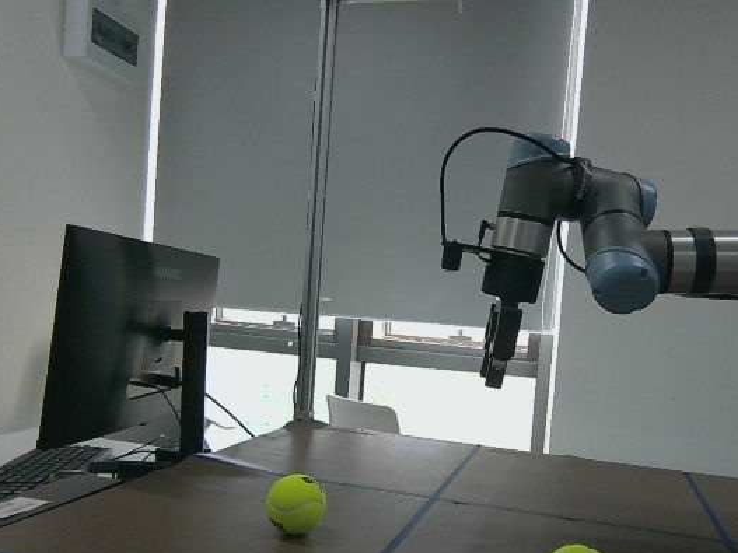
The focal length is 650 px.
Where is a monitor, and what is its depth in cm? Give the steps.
Location: (133, 311)
Endpoints: (121, 430), (138, 239)
Size in the image = √((138 − 121)² + (430 − 239)²) = 192 px
Real size ≈ 31.5 cm
Distance from the camera = focal length × real size / size in the image = 650 × 31.5 / 192 = 106.6 cm
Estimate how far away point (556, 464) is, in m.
1.21
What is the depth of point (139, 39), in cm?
268.5
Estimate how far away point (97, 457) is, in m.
1.31
